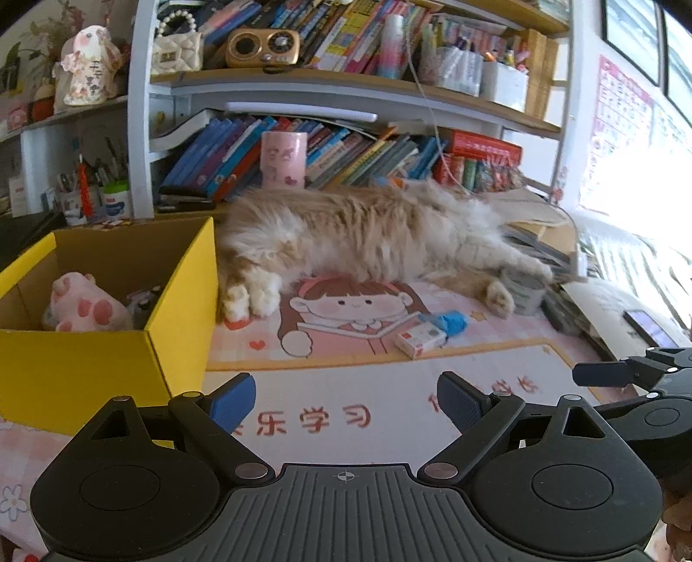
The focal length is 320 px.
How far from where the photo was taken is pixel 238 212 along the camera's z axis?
0.434 metres

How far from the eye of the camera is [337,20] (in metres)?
0.468

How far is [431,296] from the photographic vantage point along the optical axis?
0.451 metres

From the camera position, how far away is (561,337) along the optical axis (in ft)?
1.277

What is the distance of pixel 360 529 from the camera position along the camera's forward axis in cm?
4.4

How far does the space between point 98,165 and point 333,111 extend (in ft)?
2.087

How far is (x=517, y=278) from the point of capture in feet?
1.484

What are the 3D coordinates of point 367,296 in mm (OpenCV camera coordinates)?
(26, -2, 432)

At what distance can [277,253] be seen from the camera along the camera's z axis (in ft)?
1.356

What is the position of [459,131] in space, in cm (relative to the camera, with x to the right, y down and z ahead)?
(26.3, -39.2, 65.7)

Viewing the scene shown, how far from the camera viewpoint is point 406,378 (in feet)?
0.996

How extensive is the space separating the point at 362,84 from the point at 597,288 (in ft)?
1.802

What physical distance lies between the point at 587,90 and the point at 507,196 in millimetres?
775

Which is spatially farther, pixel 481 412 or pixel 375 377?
pixel 375 377

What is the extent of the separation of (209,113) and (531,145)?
2.998 ft

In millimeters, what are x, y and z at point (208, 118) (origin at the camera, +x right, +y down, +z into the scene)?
(-279, -358, 531)

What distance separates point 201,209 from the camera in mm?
586

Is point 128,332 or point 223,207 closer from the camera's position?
point 128,332

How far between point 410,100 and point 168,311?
2.072 feet

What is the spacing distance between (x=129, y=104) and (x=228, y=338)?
48.6 centimetres

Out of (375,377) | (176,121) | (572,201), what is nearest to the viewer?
(375,377)

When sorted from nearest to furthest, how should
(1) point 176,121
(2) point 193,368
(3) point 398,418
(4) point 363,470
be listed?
(4) point 363,470 < (2) point 193,368 < (3) point 398,418 < (1) point 176,121
